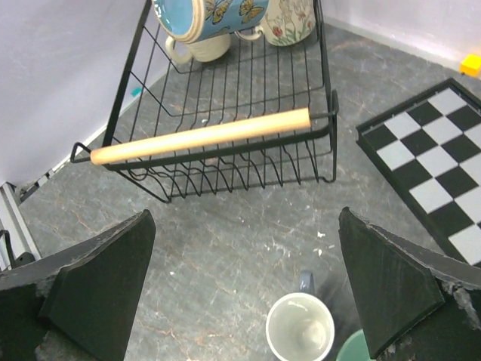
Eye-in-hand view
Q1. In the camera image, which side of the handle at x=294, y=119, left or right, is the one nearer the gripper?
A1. Left.

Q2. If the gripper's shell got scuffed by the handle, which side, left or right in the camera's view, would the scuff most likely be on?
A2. Right.

